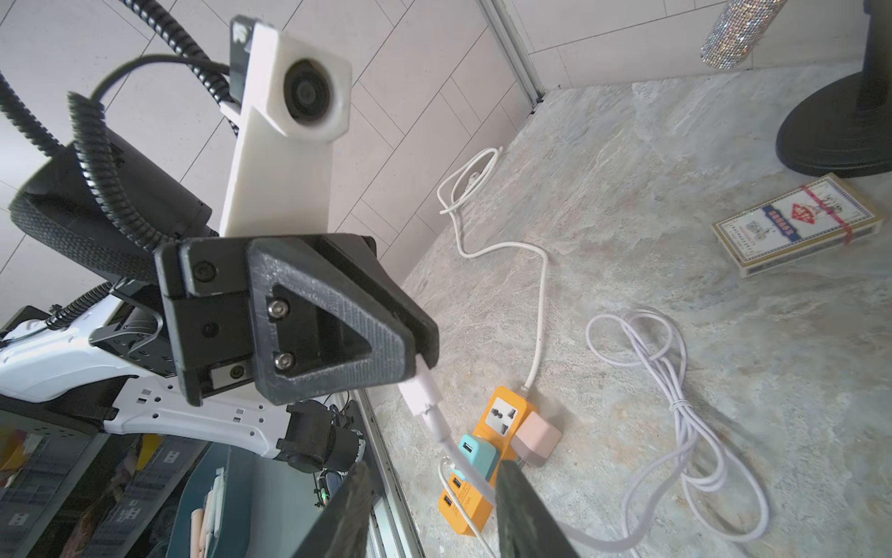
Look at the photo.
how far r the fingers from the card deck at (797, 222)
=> Looks like 16 inches.
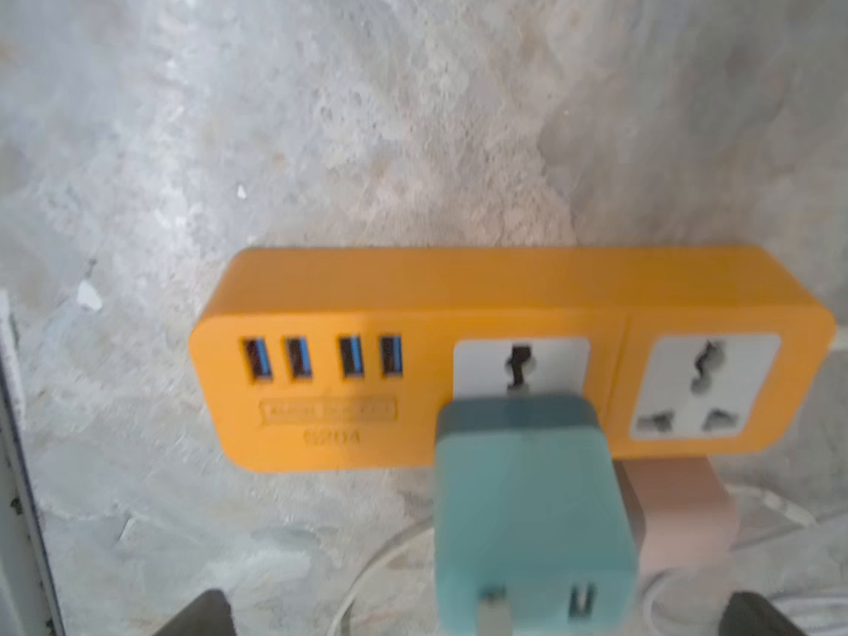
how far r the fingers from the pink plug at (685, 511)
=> Looks like 3 inches.
